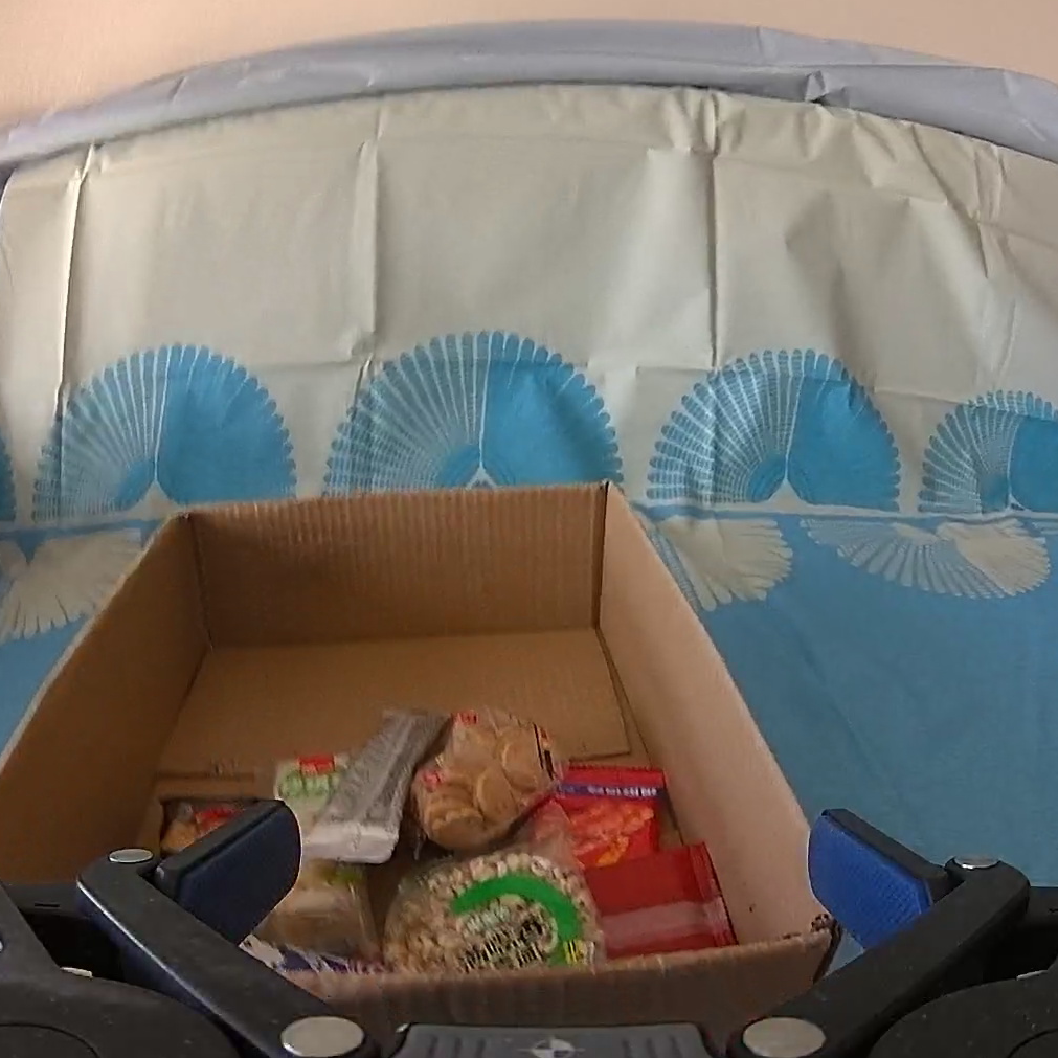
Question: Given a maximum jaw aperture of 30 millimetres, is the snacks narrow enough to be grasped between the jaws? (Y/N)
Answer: N

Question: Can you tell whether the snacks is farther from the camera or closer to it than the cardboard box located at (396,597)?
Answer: closer

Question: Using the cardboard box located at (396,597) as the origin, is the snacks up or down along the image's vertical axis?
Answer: down

